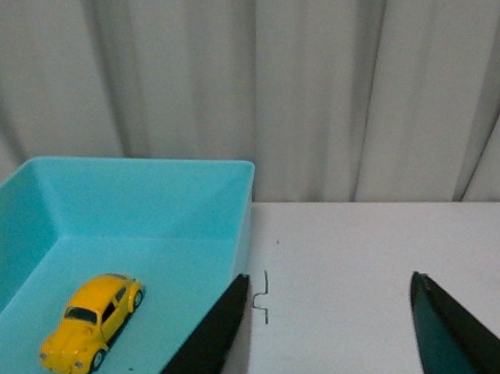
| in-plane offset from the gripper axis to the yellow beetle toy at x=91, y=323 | left by 17 centimeters, down by 22 centimeters |
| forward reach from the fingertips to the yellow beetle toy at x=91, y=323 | 19 centimeters |
